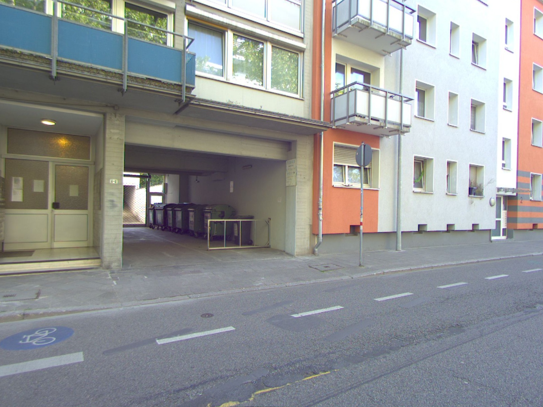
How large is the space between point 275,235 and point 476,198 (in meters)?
10.0

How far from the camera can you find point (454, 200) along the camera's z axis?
1440 cm

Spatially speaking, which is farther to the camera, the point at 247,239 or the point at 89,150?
the point at 247,239

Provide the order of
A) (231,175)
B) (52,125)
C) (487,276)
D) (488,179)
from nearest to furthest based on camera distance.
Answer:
(487,276) < (52,125) < (231,175) < (488,179)

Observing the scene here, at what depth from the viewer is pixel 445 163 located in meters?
14.5

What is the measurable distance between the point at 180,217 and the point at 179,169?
223 cm

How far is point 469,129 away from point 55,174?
15910mm

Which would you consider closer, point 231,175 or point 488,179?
point 231,175

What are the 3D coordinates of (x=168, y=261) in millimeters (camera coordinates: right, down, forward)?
(-2542, 1369, 8160)

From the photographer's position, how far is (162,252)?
30.0 feet

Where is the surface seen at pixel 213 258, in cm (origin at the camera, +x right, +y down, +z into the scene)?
(-154, 139, 881)

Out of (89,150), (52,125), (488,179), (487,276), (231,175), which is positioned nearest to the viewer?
(487,276)

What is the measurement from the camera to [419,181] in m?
13.7

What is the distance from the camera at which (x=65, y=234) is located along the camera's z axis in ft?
29.6

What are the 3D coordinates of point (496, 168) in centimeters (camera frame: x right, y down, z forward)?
(1076, -160, 1640)

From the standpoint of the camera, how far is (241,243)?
1214cm

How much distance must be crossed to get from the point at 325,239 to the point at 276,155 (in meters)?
3.00

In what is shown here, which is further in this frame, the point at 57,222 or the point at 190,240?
the point at 190,240

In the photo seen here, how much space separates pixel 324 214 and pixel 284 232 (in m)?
1.37

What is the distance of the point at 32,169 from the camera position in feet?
28.1

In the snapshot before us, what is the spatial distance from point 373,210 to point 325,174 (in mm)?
2458

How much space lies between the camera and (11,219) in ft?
27.4

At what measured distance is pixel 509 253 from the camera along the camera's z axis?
12097 millimetres
